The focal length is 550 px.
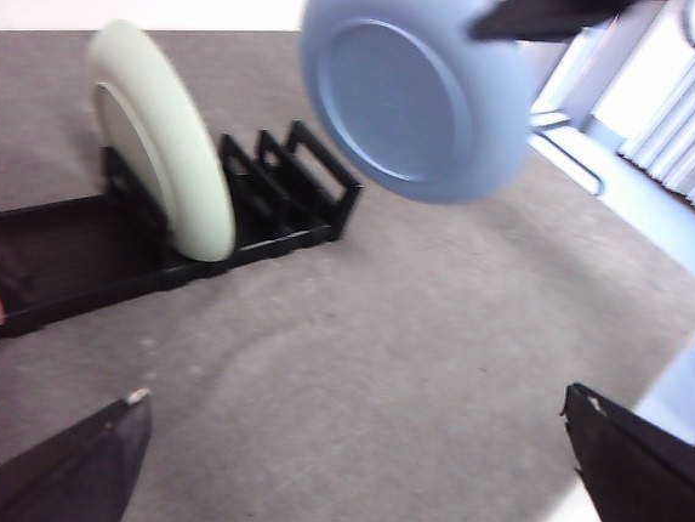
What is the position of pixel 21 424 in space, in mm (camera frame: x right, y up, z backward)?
(-219, -110, -375)

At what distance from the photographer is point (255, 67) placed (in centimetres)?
84.7

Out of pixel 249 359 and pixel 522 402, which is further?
pixel 522 402

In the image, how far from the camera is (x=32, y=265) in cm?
45.8

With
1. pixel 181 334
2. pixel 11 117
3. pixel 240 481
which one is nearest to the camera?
pixel 240 481

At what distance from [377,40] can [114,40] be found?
7.29 inches

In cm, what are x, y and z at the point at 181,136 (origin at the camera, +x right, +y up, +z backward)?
(-11.2, 8.4, -37.6)

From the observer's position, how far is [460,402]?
51.6cm

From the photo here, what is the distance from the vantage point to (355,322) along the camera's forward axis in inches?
21.40

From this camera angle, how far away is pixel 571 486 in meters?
0.494

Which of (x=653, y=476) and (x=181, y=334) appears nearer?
(x=653, y=476)

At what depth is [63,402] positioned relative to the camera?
395 mm

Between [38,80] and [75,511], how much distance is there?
0.673 m

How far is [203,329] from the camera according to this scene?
47.7 cm

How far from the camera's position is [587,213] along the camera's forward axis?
89.2 centimetres

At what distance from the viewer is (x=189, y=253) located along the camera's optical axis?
1.519ft

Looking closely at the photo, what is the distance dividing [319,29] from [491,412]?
370 millimetres

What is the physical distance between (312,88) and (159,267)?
7.92 inches

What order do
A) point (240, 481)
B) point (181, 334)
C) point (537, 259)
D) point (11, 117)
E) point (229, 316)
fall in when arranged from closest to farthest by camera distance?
point (240, 481) → point (181, 334) → point (229, 316) → point (11, 117) → point (537, 259)

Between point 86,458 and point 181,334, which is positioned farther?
point 181,334

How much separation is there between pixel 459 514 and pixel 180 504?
21.2cm

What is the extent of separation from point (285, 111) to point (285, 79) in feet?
0.304

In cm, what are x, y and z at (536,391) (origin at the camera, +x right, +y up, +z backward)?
(19.6, -13.5, -56.4)
